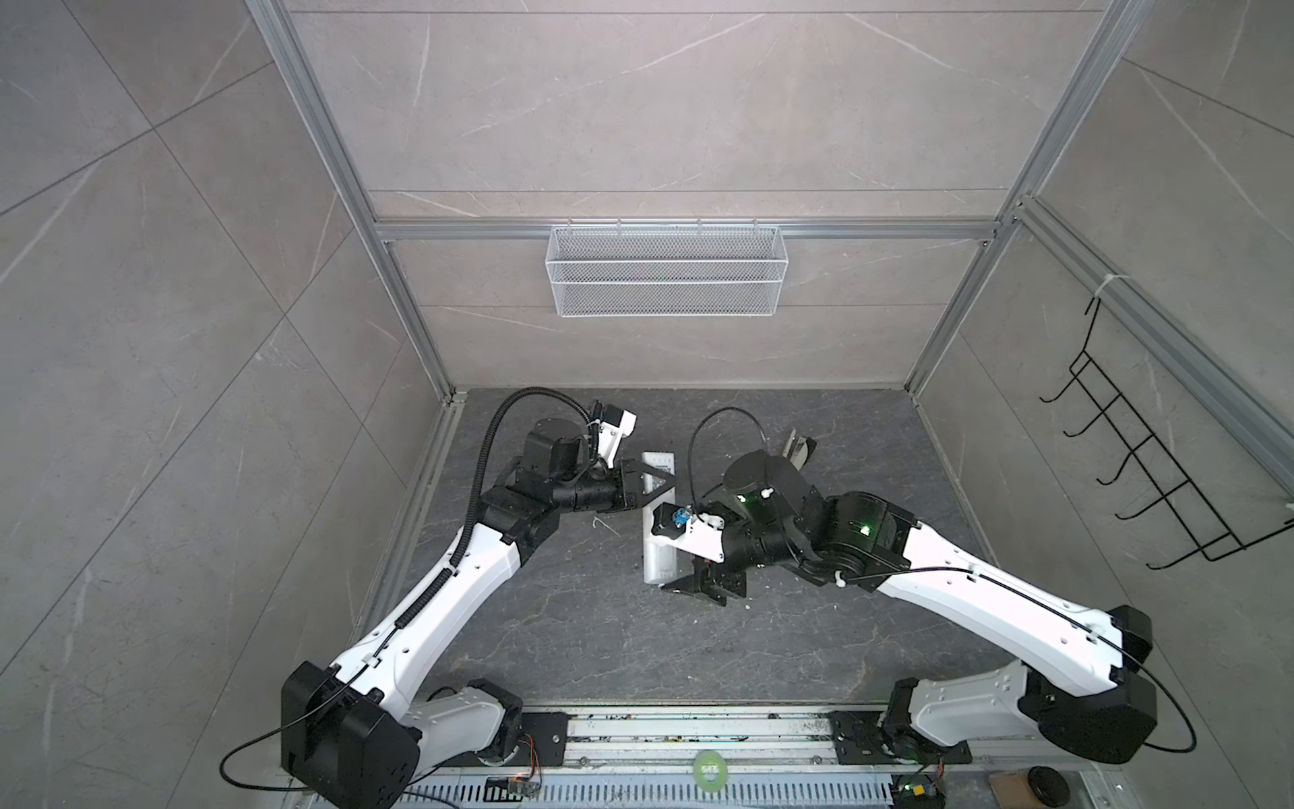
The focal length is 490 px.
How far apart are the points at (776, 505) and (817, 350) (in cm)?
80.2
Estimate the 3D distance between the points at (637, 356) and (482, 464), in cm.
69.5
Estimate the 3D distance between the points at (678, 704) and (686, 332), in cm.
75.8
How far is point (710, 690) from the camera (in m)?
0.797
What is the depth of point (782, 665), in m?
0.824
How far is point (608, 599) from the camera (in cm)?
89.2
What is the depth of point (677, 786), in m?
0.715
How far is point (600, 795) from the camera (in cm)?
71.0
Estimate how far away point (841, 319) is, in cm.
111.7
